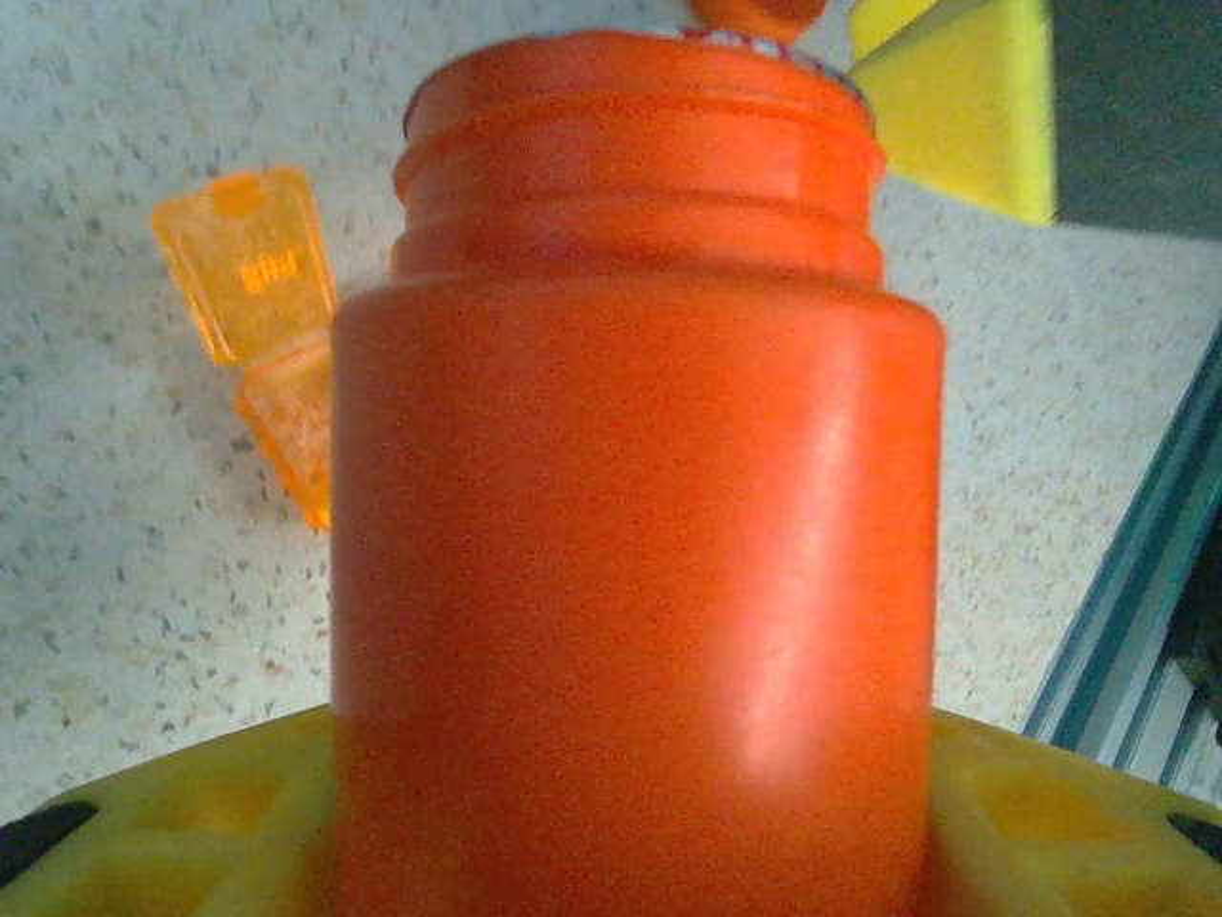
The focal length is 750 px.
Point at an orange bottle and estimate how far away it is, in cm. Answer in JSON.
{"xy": [631, 537], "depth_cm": 4.7}
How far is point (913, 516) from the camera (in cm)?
5.5
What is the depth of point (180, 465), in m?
0.167
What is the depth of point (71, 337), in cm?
16.1
